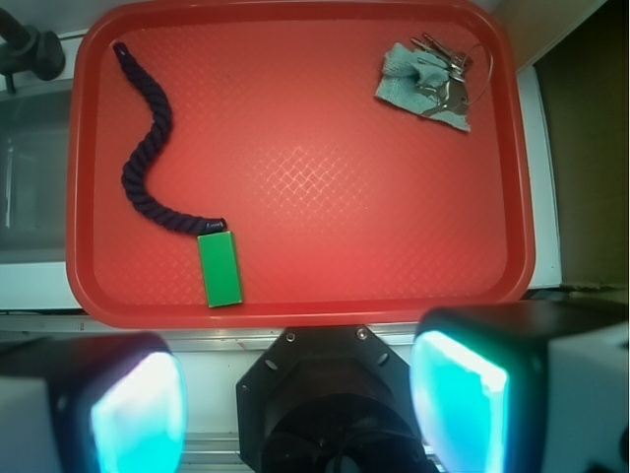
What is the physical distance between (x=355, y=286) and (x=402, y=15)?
0.864ft

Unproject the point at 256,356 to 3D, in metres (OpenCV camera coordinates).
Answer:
(-0.039, 0.104, 0.292)

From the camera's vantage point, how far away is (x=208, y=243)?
0.933ft

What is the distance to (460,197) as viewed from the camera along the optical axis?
29.4cm

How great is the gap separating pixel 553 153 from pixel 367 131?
188 millimetres

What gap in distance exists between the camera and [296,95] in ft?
0.983

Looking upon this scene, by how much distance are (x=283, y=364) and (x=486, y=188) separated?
0.244 m

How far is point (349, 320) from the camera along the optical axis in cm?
28.1

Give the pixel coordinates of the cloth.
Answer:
[403,83]

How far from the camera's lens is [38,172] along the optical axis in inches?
12.11

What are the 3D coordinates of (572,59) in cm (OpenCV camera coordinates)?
(24.7, -16.4, 26.2)

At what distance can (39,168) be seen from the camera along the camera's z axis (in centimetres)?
30.8

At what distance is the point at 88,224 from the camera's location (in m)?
0.293

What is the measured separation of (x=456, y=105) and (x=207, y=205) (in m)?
0.246

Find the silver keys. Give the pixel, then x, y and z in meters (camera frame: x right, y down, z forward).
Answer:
(455,93), at (0.143, -0.136, 0.289)

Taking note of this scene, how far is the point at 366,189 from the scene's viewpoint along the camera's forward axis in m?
0.295
